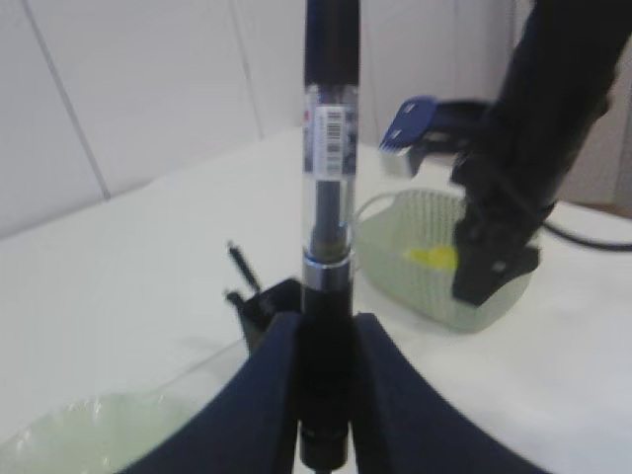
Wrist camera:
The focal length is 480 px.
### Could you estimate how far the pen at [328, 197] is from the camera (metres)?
0.098 metres

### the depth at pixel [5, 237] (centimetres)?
95.9 centimetres

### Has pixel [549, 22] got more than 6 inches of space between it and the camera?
Yes

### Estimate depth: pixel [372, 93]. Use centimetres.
143.7 centimetres

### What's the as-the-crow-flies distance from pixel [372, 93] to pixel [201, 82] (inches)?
21.7 inches

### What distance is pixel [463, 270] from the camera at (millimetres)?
350 millimetres

